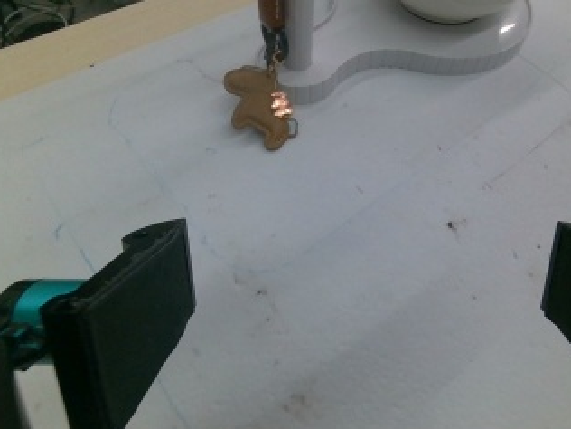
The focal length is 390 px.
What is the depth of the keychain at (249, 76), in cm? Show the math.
True size ≈ 3.6 cm
Endpoints: (224, 79), (278, 74)
Apparent size = √((278 − 224)² + (79 − 74)²) = 54 px
Distance from the camera = focal length × true size / apparent size = 390 × 3.6 / 54 = 26.0 cm
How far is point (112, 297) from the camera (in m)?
0.06
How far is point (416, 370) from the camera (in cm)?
18.9
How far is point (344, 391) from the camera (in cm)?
18.2
